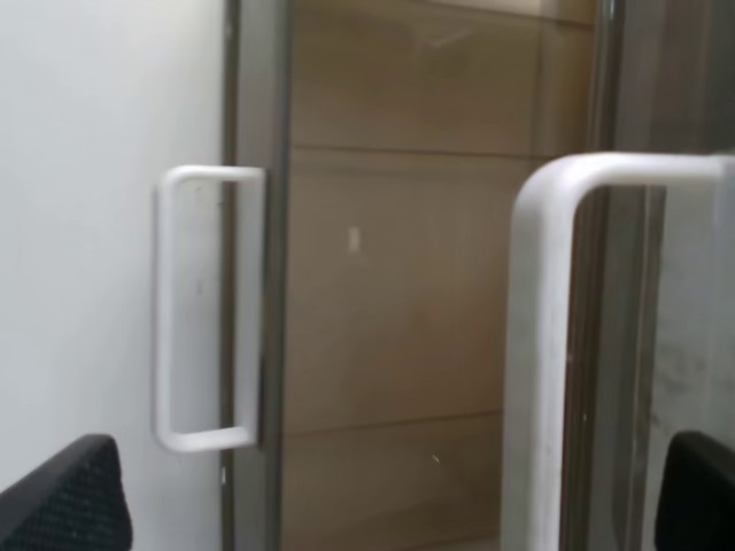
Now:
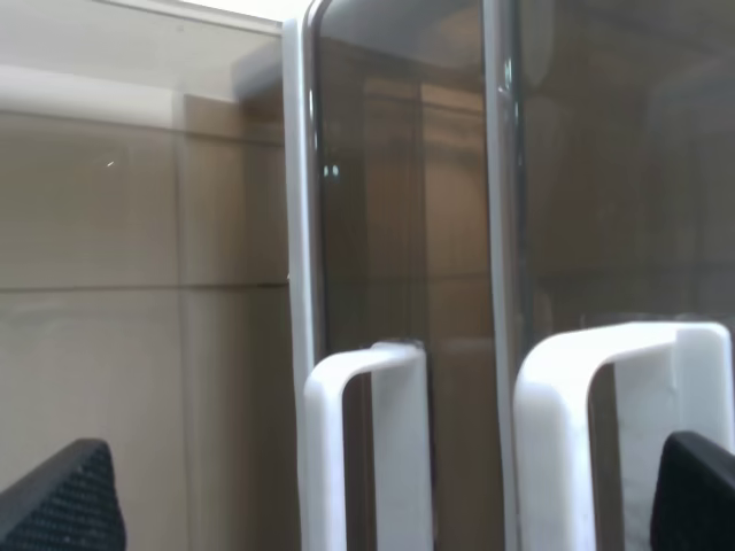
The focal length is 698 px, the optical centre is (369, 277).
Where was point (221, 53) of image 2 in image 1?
out of view
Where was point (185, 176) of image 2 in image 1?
[543, 58]
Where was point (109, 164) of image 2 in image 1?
[488, 48]
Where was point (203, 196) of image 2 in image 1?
[556, 77]
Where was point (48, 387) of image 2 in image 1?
[434, 232]
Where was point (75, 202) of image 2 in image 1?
[461, 81]
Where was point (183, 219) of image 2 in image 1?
[538, 98]
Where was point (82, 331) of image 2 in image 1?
[459, 189]
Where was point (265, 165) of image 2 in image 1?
[609, 49]
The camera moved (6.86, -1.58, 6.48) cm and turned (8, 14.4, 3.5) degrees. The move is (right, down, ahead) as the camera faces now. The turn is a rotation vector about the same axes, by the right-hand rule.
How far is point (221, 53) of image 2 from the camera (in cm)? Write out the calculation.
Same point in image 1: out of view, so can't triangulate
Estimated depth ≈ 26.3 cm
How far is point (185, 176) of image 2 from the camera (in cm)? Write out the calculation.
Same point in image 1: (543, 58)
Lens distortion: small
Without the rotation = (543, 58) rotated by (-8, -14.4, -3.5) degrees = (351, 162)
Parallax in x = 351 - 185 = 166 px
Pixels from centre = 351 - 369 = -18 px
Depth = (focal length · move right - pixels from centre · move ahead) / parallax = (698 · 6.86 - (-18) · 6.48) / 166 = (4788.28 - (-116.64)) / 166 = 4904.92 / 166 = 29.5 cm
